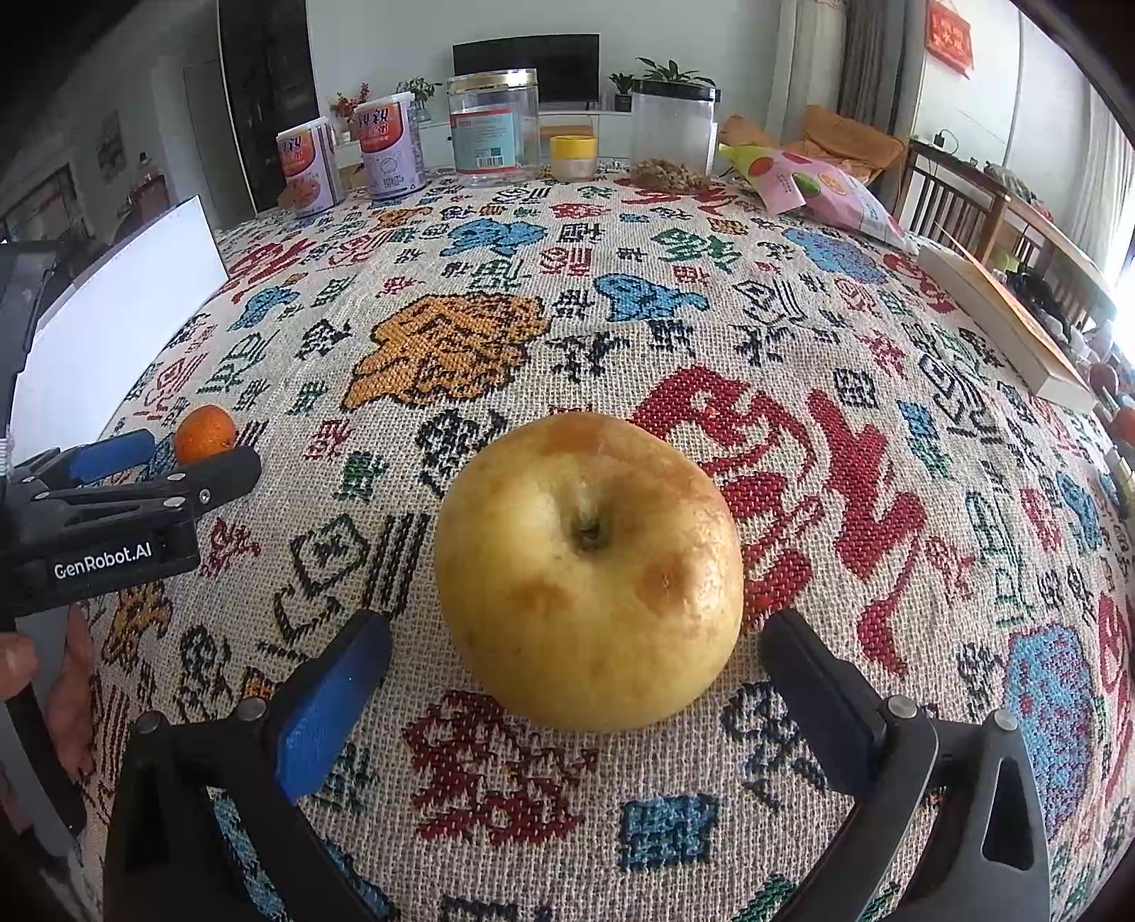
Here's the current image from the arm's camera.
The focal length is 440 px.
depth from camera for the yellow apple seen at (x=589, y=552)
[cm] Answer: Approx. 8.3cm
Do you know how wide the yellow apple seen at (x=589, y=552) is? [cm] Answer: Approx. 6.2cm
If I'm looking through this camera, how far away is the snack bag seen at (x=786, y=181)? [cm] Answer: Approx. 28.4cm
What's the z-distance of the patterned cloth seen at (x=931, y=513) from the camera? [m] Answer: Approx. 0.128m
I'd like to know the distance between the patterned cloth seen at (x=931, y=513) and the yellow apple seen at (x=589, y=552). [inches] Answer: Approx. 5.7in
